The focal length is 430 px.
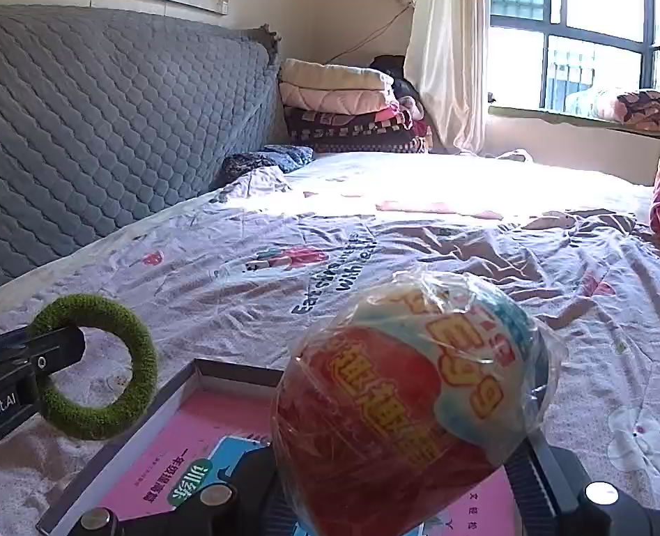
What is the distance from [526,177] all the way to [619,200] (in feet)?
0.974

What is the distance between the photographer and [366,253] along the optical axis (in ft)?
2.127

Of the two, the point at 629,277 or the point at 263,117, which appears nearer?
the point at 629,277

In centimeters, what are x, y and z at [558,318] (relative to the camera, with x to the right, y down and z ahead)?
(26.5, 5.7, 44.7)

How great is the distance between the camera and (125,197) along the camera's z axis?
97.7cm

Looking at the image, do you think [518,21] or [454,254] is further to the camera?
[518,21]

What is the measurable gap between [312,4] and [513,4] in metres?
1.605

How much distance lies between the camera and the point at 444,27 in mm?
2242

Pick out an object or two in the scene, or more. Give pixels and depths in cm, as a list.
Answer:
- round snack bag (415, 419): 7.4 cm
- box (165, 392): 34.7 cm

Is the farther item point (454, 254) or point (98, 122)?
point (98, 122)

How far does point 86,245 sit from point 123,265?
279 millimetres

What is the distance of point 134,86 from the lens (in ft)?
3.234

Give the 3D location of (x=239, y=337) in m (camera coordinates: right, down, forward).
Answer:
(-0.104, 0.076, 0.473)

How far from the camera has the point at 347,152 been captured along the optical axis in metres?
1.734

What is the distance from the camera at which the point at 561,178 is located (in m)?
1.172

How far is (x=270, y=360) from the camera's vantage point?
0.433m

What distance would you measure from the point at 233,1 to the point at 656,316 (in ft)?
6.724

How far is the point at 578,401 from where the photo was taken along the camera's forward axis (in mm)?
318
